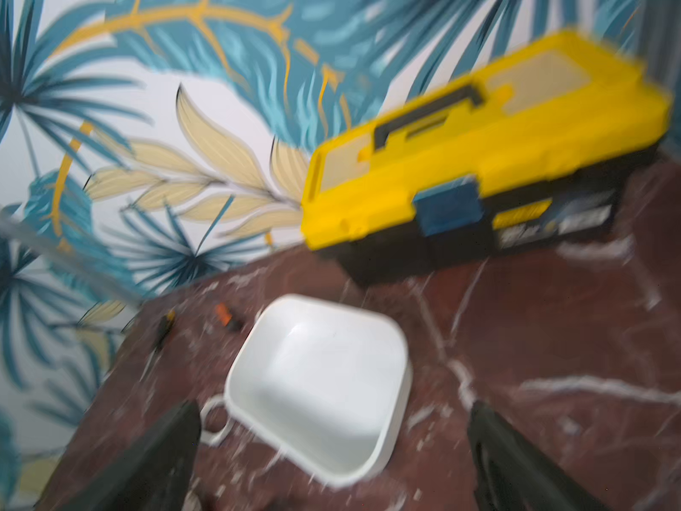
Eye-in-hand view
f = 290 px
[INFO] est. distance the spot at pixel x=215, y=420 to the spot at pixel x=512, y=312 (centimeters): 46
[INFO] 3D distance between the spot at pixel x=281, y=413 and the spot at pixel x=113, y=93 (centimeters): 56
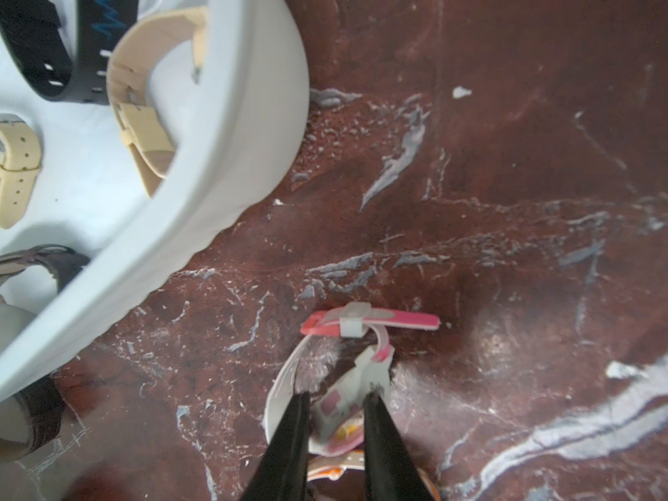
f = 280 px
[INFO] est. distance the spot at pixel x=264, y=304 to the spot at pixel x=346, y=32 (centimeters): 10
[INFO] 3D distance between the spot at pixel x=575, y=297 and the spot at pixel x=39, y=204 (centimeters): 25
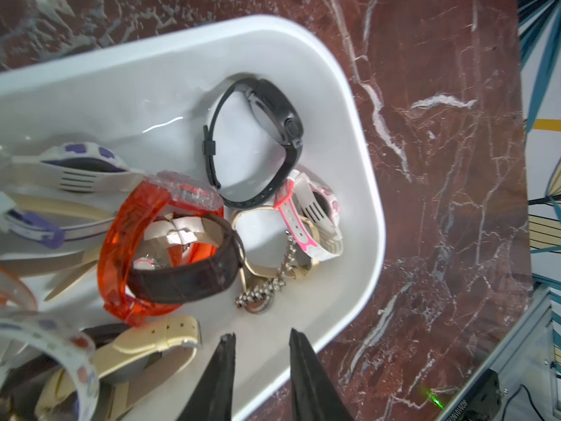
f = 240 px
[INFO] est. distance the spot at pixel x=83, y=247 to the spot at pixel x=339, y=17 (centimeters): 26
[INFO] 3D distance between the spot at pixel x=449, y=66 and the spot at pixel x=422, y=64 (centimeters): 5
